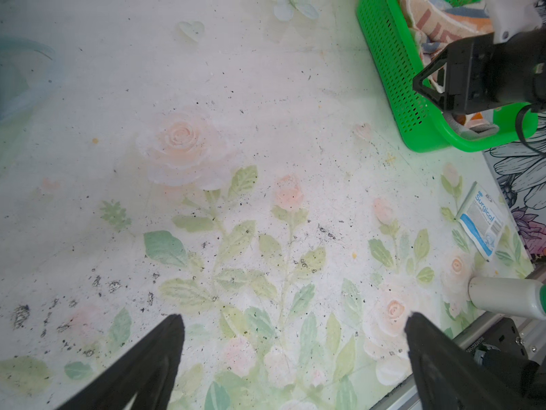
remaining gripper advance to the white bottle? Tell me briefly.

Approximately 16.0 cm.

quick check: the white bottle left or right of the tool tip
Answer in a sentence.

Pretty sure it's right.

